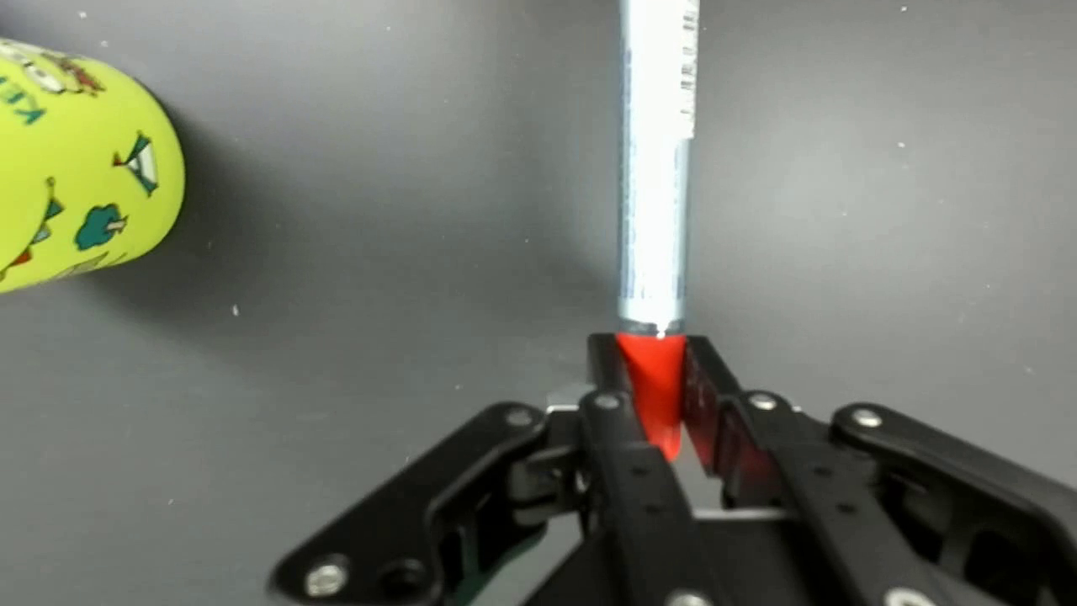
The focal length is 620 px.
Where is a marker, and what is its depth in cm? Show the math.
Pixel: (653, 194)
Endpoints: (620, 228), (686, 229)
Size in pixels = sqrt((686 - 620)**2 + (229 - 228)**2) = 66 px
Real size ~ 1.6 cm
Distance from the camera = focal length * real size / size in pixels = 620 * 1.6 / 66 = 15.0 cm
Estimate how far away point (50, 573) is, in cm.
30.7
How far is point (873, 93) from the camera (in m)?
0.23
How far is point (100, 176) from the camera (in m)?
0.21
